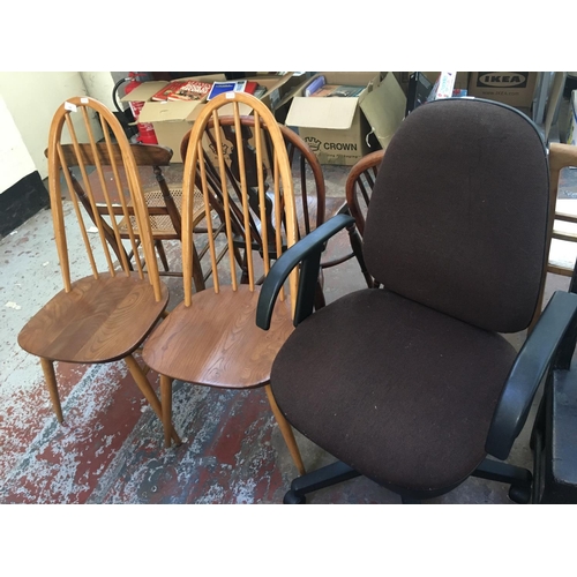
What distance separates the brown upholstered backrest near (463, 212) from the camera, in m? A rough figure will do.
I'd say 1.33m.

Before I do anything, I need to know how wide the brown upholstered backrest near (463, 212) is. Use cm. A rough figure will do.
Roughly 48cm.

